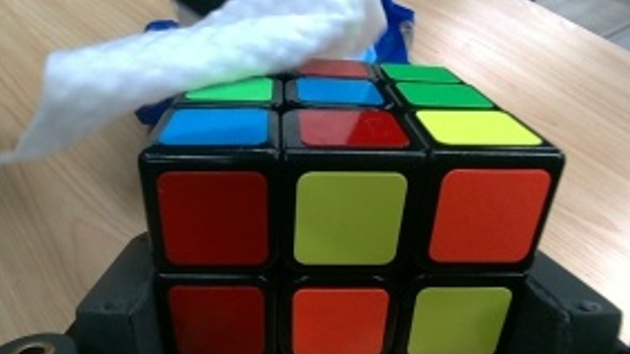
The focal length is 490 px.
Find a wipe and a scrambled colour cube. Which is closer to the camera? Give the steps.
Wipe: at (203, 38), depth ≈ 11.1 cm
Scrambled colour cube: at (348, 252), depth ≈ 7.3 cm
Compare the depths: 7.3 < 11.1
Answer: scrambled colour cube
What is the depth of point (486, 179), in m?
0.068
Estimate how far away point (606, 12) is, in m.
2.392
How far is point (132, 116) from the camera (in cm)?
24.9
